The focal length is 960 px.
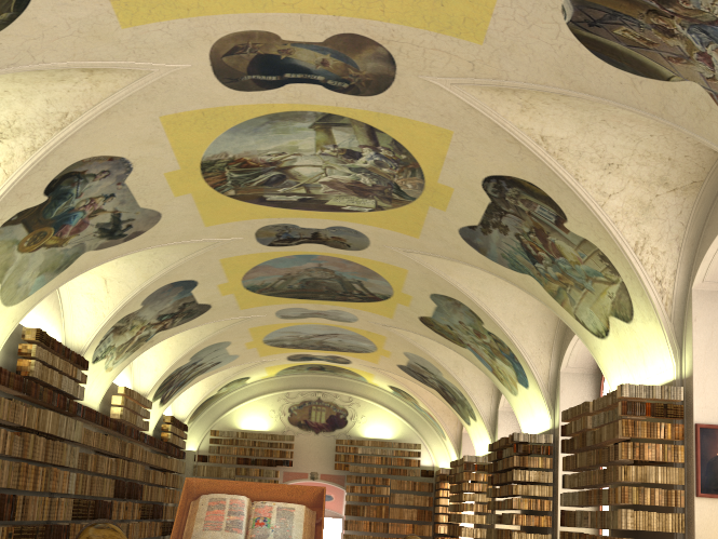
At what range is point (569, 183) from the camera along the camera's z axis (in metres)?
13.6

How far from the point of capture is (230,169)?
53.3 ft

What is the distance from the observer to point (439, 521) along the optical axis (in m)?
35.8

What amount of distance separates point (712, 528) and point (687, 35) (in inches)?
275

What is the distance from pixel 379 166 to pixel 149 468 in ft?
65.9

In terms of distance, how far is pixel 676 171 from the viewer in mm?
13166

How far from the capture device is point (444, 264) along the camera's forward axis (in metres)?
20.3

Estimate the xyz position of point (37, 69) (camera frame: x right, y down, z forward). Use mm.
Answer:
(-3910, -2428, 11555)

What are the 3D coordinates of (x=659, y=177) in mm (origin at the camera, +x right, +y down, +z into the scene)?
(4028, -1223, 13303)

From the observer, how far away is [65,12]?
35.0 ft

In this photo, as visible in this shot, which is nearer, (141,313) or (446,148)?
(446,148)

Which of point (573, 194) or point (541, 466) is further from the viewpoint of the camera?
point (541, 466)

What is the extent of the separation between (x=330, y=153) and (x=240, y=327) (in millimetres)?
13820

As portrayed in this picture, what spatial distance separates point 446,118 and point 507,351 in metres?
9.99

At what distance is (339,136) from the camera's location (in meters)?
15.0

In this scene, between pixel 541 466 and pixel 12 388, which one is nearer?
pixel 12 388

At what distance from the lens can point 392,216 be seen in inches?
717

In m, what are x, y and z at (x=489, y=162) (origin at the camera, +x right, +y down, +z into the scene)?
(1.91, -1.56, 14.37)

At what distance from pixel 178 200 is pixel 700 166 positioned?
8752 millimetres

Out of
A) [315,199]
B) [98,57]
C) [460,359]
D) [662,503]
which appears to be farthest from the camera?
[460,359]

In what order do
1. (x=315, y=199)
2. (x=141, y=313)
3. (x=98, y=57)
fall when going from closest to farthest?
1. (x=98, y=57)
2. (x=315, y=199)
3. (x=141, y=313)

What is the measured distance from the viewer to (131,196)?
16.2 meters

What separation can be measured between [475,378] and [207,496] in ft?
70.4
